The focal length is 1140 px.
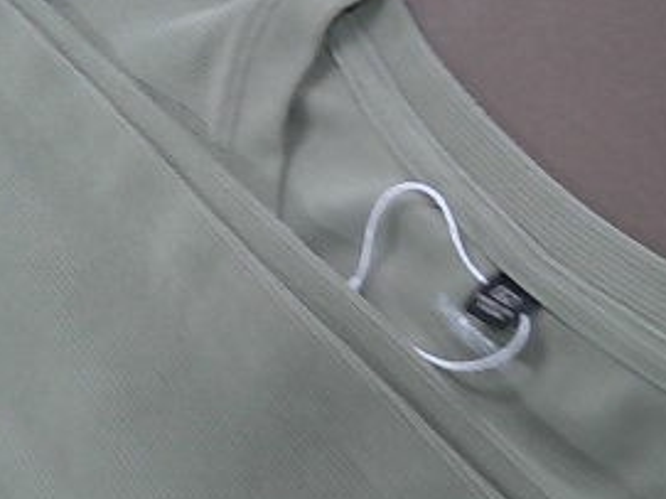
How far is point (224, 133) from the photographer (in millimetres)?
335

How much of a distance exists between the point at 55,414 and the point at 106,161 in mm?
80

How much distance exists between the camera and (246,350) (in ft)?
1.060

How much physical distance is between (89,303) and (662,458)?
17.5 cm

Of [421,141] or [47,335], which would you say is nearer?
[421,141]

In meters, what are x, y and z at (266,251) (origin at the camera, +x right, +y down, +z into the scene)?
(-0.019, 0.001, 0.327)

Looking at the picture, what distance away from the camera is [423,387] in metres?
0.298

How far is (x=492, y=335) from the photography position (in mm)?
292

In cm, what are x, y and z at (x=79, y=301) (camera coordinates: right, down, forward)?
(-7.8, 1.6, 34.9)

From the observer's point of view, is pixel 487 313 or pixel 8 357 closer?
pixel 487 313

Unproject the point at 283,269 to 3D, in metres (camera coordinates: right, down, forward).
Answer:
(-0.014, 0.006, 0.323)

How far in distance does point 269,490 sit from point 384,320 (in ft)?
0.189

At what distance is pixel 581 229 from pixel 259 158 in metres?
0.096

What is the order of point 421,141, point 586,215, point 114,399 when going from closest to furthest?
1. point 586,215
2. point 421,141
3. point 114,399

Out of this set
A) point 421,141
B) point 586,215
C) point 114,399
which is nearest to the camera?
point 586,215

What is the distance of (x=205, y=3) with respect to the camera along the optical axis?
345 mm

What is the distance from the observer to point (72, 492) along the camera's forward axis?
34.1 cm

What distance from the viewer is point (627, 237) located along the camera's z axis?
282 mm

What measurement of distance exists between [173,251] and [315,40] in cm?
7.5

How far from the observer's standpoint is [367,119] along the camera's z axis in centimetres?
31.8

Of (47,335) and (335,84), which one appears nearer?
(335,84)

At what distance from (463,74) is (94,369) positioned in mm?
141

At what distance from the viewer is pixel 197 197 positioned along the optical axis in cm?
33.7
